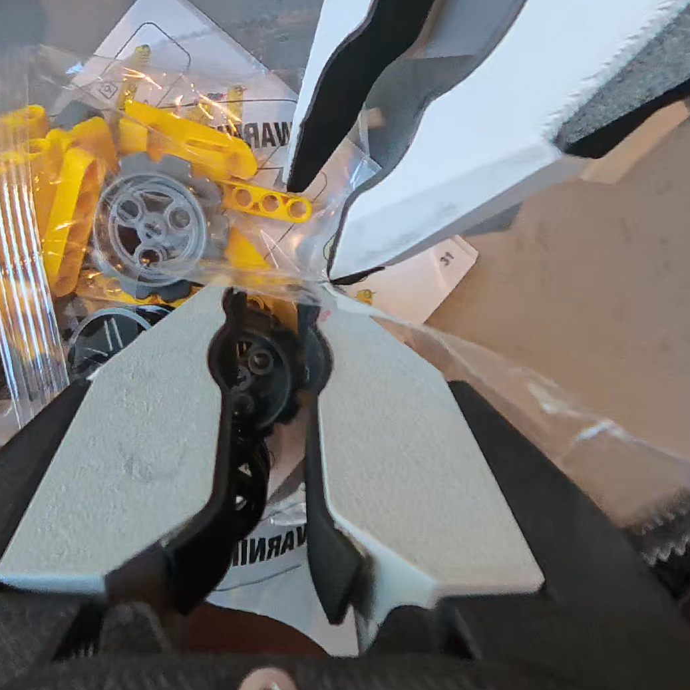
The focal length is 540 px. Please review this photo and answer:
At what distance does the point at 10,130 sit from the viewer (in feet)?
0.383

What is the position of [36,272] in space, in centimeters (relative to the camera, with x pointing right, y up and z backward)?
(-7.1, 1.7, -11.3)

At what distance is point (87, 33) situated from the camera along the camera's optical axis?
0.483 ft

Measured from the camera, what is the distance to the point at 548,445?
0.593ft

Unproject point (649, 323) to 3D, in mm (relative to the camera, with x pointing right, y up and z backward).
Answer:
(91, 7, -178)

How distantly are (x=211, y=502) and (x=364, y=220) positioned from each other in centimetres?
7.1

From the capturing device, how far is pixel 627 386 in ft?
0.588

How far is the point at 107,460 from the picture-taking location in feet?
0.249

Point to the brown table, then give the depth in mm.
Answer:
(672, 313), 178 mm

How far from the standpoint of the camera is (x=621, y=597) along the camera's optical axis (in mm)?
68

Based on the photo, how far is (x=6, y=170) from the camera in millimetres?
112

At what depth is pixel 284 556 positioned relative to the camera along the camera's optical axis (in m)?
0.150
